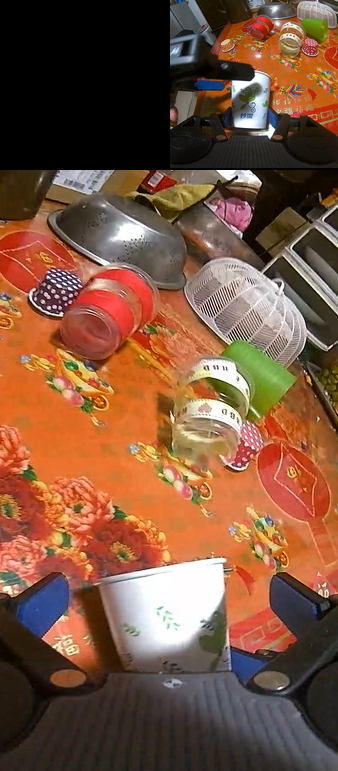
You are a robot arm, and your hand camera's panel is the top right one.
The camera sees the green cup at [315, 29] at a depth of 0.207 m.
The distance between the camera and the red cup at [261, 29] comes out to 0.262 m.
A straight line from point [261, 58] to the red cup at [261, 29] would be 0.100 m long.
